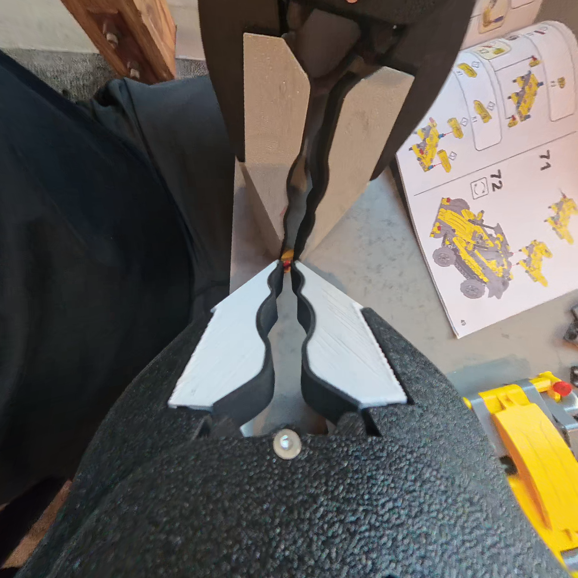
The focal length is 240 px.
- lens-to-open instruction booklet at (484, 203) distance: 16 cm
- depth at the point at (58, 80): 79 cm
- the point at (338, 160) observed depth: 11 cm
